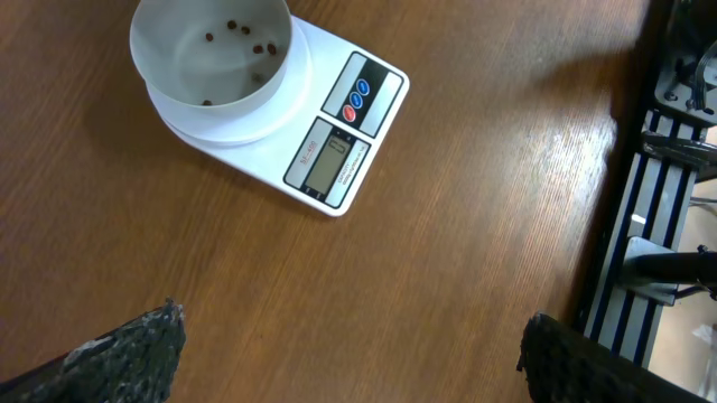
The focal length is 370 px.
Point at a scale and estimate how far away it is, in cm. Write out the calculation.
Position in the image: (303, 144)
Edge pixels: (237, 168), (310, 25)
Size in pixels = √((310 − 237)² + (168 − 25)²) = 161 px
Actual size ≈ 15.2 cm
Distance from the camera = focal length × actual size ÷ size in pixels = 370 × 15.2 ÷ 161 = 34.9 cm
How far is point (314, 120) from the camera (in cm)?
32.7
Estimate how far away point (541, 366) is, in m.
0.091
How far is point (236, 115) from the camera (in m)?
0.295
